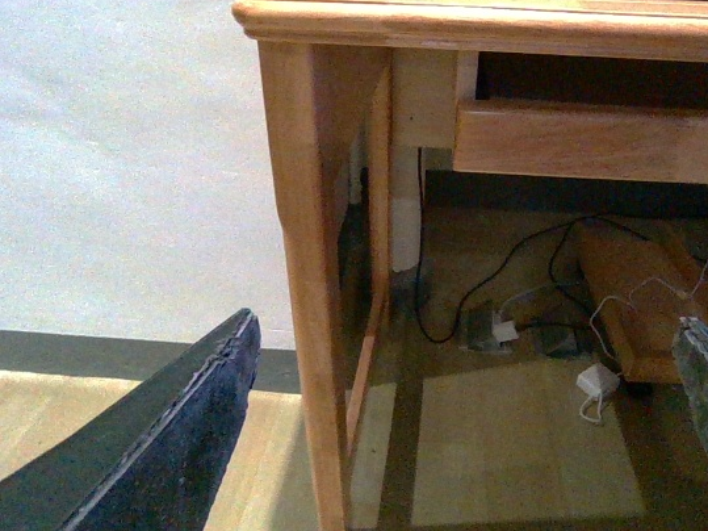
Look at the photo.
If we only count the gripper's forward direction, how far is the square desk leg seen at (322, 90) from the fingertips? Answer: 29.3 centimeters ahead.
Please report the left/right offset of the square desk leg seen at (322, 90) from the gripper. Answer: 7.7 centimeters left, more or less.
